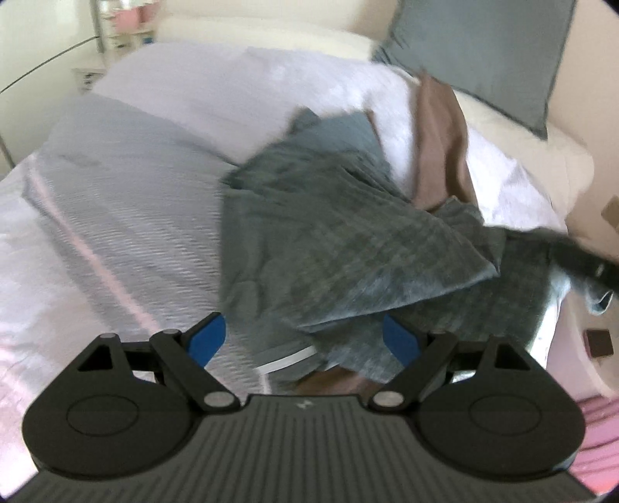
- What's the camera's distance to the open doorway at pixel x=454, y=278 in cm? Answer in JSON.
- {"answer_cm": null}
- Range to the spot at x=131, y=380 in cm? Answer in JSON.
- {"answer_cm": 6.0}
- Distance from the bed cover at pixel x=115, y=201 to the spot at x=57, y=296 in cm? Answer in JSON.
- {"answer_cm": 20.3}
